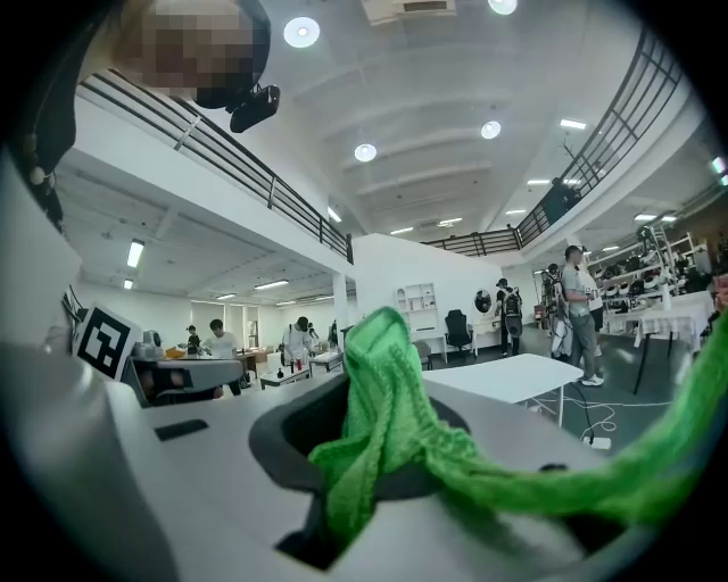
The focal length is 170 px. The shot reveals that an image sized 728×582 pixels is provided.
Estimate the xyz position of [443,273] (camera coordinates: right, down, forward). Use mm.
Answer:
(1978, -375, 3996)

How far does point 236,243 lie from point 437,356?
464.8 centimetres

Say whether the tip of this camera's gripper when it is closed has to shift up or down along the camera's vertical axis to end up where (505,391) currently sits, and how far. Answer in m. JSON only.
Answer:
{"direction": "down", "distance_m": 0.446}

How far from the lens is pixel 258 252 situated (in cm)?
288.5

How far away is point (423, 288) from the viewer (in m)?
3.986

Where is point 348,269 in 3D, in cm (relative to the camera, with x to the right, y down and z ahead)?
(-37.0, -48.5, 443.2)

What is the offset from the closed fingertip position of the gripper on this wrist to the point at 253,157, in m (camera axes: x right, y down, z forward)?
(-1.694, -2.090, 1.895)

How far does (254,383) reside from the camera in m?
3.581

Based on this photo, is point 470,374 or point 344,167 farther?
point 344,167

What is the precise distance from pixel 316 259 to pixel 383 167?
13.763 feet

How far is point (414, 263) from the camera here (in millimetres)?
4223

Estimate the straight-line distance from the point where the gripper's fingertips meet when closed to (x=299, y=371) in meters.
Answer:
2.649

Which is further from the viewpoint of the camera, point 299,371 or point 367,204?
point 367,204

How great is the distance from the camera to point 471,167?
4.619 metres

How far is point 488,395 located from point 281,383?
2198mm

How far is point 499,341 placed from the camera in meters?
3.337

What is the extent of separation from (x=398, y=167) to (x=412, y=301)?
4.448 metres

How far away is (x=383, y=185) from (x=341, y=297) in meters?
4.548

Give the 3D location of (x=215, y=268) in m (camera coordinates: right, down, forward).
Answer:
(-3.317, -0.445, 3.158)

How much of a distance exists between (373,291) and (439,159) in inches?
190.23

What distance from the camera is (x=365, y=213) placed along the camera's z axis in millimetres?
6935

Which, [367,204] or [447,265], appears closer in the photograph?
[447,265]

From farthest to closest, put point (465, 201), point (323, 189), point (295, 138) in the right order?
point (465, 201) → point (323, 189) → point (295, 138)

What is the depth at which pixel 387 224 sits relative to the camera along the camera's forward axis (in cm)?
800.4

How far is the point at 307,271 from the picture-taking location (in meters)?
4.209

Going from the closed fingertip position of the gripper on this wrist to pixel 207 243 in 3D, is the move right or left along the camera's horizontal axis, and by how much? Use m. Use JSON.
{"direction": "left", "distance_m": 2.571}

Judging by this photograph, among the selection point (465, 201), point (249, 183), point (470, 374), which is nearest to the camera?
point (470, 374)
